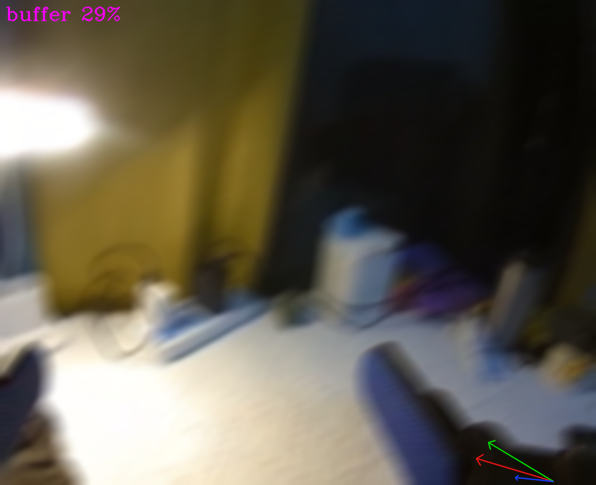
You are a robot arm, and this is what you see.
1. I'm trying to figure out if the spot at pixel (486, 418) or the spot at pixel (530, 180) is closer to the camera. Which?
the spot at pixel (486, 418)
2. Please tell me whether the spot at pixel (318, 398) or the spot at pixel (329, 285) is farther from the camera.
the spot at pixel (329, 285)
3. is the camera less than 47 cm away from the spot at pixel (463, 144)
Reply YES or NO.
NO
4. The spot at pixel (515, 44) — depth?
approx. 91 cm
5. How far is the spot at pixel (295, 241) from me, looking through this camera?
approx. 65 cm
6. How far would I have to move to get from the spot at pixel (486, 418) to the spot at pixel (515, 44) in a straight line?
approx. 95 cm
